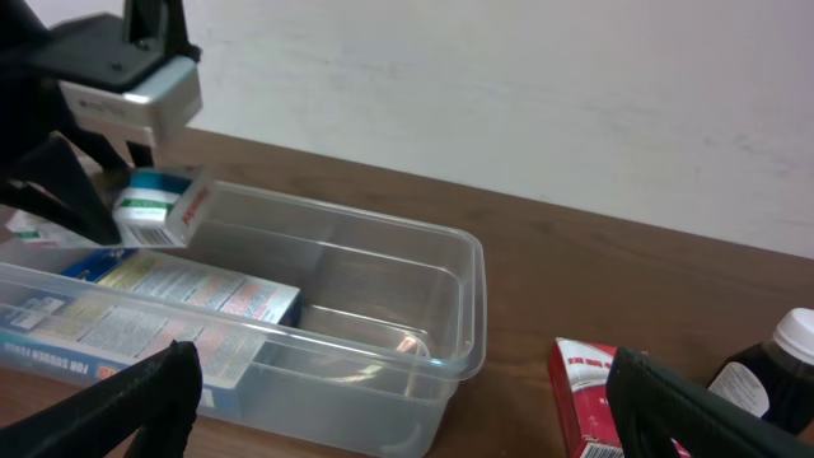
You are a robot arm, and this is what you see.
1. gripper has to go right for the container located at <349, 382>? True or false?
False
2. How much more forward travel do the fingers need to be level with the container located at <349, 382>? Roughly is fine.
92 mm
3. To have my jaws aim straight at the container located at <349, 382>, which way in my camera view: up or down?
Down
